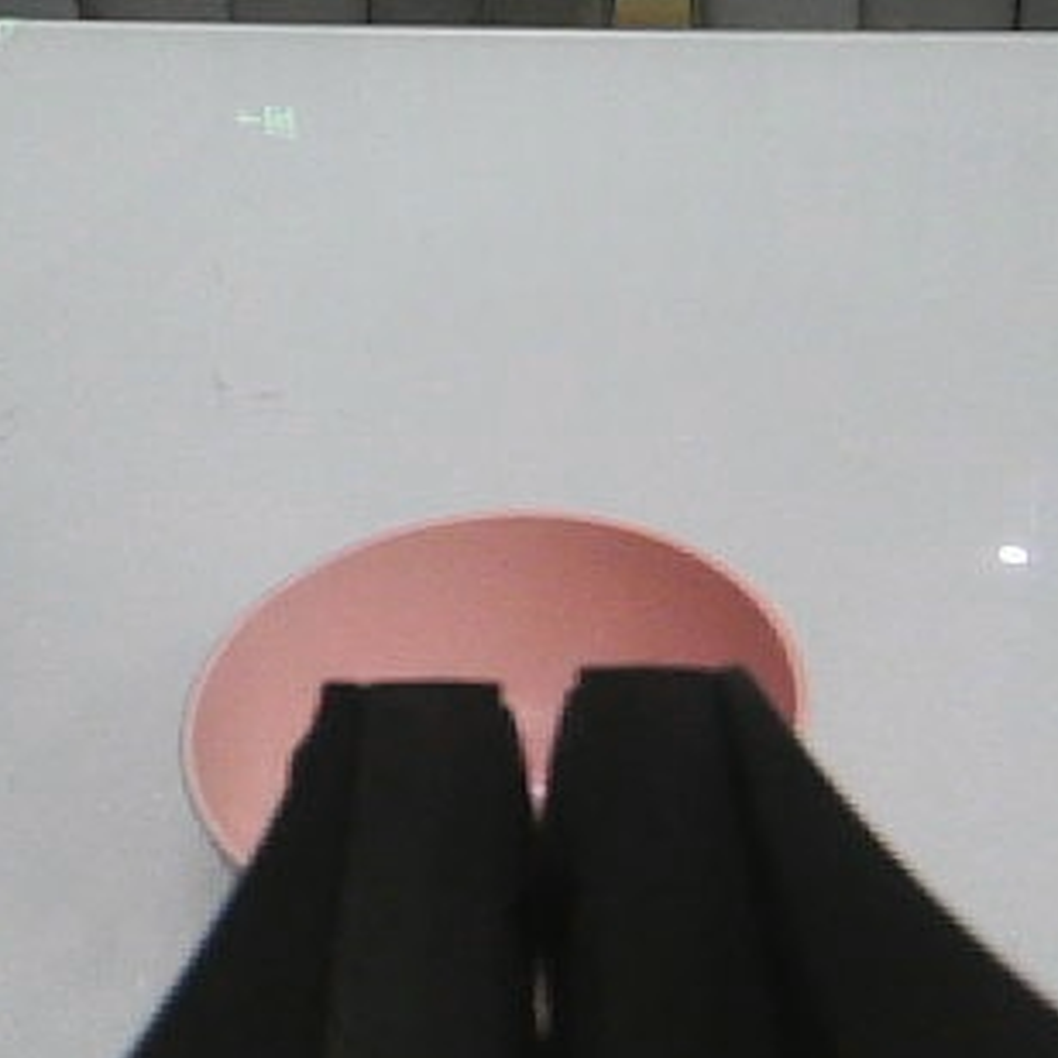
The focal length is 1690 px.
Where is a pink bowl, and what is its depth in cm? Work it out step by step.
Pixel: (520, 602)
Opposite edges: (186, 725), (760, 600)
Apparent span = sqrt((760 - 186)^2 + (725 - 600)^2) = 587 px
True span ≈ 13.6 cm
Distance from the camera = focal length * true span / apparent span = 1690 * 13.6 / 587 = 39.2 cm
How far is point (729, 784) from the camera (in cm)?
10.3
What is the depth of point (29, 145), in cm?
83.8
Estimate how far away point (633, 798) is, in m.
0.102
